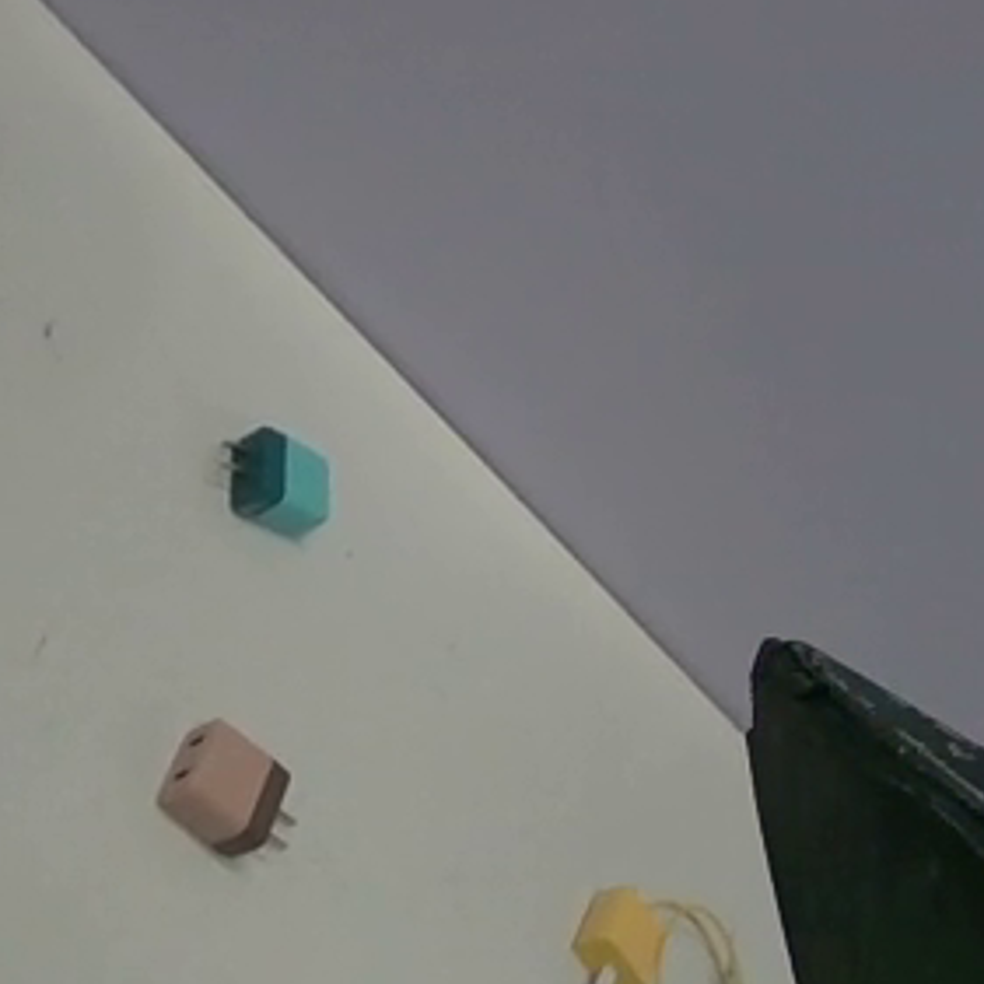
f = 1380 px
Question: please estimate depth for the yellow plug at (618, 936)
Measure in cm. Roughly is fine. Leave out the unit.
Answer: 73

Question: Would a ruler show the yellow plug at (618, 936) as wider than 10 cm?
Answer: No

